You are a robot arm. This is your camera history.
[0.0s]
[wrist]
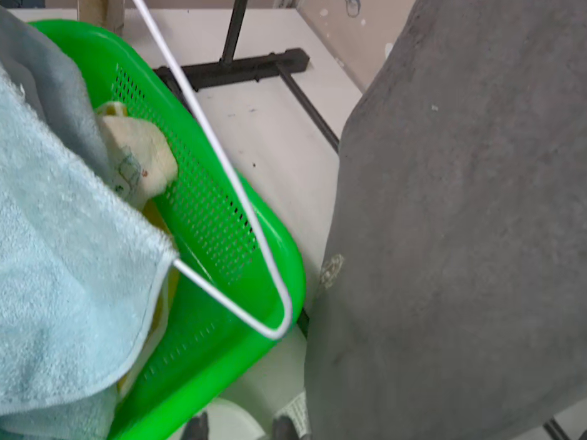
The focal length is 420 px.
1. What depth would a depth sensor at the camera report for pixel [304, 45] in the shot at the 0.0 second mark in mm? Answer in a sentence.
It's roughly 734 millimeters from the lens.
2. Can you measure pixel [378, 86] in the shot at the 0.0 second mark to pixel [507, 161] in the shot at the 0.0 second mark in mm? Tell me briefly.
Approximately 232 millimeters.
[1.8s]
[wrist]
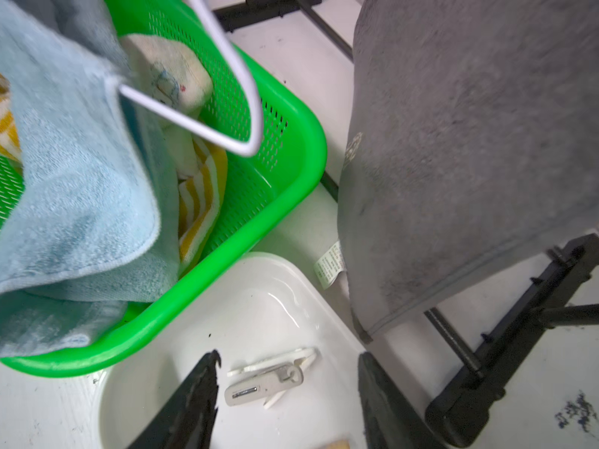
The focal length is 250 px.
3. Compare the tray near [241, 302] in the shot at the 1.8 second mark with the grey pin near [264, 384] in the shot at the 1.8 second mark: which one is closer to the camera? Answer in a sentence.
The grey pin is closest.
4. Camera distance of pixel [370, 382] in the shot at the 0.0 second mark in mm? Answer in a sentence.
It's 300 millimeters away.
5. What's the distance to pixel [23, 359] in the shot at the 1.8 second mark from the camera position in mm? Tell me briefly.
Estimated at 130 millimeters.
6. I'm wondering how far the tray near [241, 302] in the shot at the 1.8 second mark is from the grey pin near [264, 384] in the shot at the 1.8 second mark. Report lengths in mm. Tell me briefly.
Around 74 millimeters.
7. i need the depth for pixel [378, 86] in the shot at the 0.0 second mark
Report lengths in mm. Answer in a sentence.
Its depth is about 474 millimeters.
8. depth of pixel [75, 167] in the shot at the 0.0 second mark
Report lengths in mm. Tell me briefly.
212 millimeters or so.
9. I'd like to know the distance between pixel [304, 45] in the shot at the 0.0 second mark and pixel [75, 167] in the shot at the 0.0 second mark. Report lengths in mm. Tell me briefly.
Around 599 millimeters.
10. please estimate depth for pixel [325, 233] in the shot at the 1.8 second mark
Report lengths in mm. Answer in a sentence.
Pixel [325, 233] in the shot at the 1.8 second mark sits about 292 millimeters away.
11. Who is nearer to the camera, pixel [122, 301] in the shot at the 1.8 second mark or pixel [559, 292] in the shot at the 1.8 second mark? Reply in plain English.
Pixel [122, 301] in the shot at the 1.8 second mark, by the look of it.
